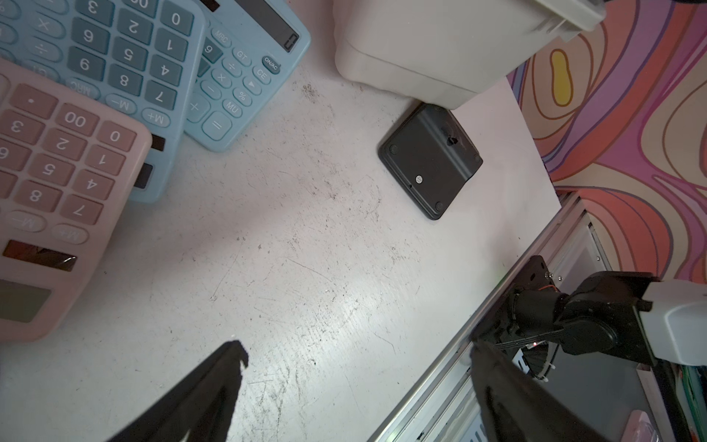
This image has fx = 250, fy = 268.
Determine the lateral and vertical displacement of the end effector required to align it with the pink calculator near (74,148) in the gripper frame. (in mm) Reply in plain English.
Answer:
To center the pink calculator near (74,148) on the tool axis, the gripper moves 181 millimeters to the left and 53 millimeters up.
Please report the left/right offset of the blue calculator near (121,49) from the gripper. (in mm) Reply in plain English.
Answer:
The left-right offset of the blue calculator near (121,49) with respect to the end effector is 159 millimeters to the left.
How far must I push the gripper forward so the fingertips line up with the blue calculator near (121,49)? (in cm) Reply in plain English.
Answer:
The remaining forward travel before the fingers are even with the blue calculator near (121,49) is 13.7 centimeters.
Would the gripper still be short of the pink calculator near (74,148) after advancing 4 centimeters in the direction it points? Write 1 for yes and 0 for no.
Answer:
1
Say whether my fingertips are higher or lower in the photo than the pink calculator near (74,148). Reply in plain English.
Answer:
In the photo, the fingertips appear lower than the pink calculator near (74,148).
